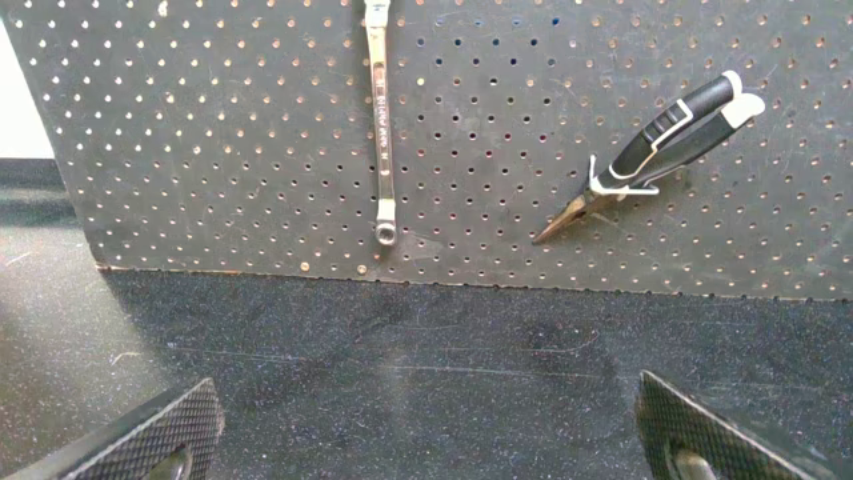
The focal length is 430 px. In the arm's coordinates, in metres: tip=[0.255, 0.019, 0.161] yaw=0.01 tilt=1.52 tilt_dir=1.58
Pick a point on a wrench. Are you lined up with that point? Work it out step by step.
Wrench: at (380, 120)
Where the gripper would land, going straight down: below the image
Error right in the image ≈ -0.044 m
Error up in the image ≈ 0.250 m
Image right, in the arm's axes = (cos(yaw), sin(yaw)) = (cos(0.01), sin(0.01)) = (1.000, 0.010)
Image up, in the arm's axes = (-sin(yaw), cos(yaw)) = (-0.010, 1.000)
Move = error right · image right + error up · image up = -0.044 · (1.000, 0.010) + 0.250 · (-0.010, 1.000) = (-0.046, 0.250) m
Goal = tip + move = (0.255, 0.019) + (-0.046, 0.250) = (0.209, 0.269) m
Distance to move = √((-0.046)² + 0.250²) = 0.254 m
Lined up (within 0.02 m)? 0.254 ≥ 0.02, so no
